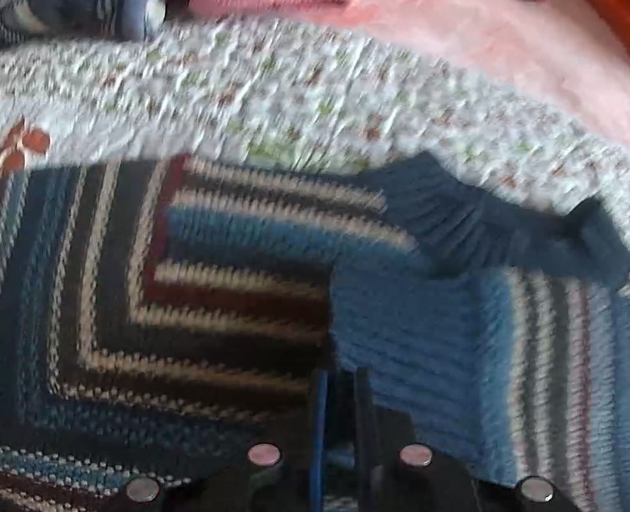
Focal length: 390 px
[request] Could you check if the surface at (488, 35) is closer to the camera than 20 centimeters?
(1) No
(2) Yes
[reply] (1) No
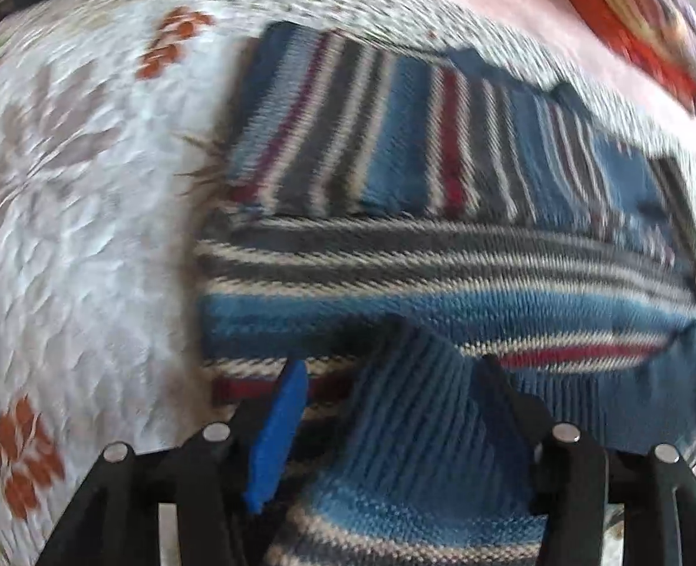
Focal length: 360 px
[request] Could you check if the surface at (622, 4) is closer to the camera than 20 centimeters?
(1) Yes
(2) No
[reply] (2) No
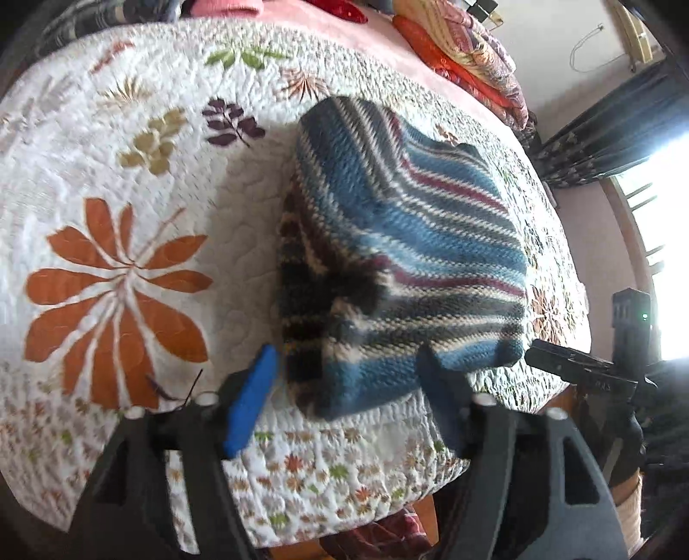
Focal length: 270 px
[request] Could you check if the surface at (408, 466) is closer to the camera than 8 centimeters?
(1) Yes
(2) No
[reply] (2) No
